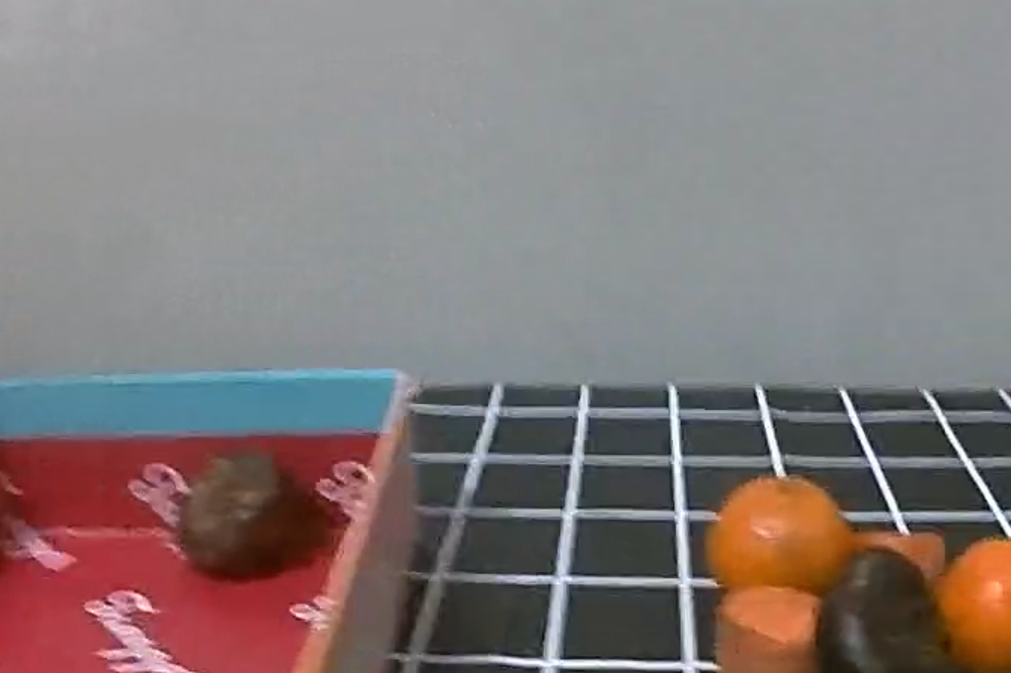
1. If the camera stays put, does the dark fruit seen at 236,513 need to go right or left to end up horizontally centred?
Right.
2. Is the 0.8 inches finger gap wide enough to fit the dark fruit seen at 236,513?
No.
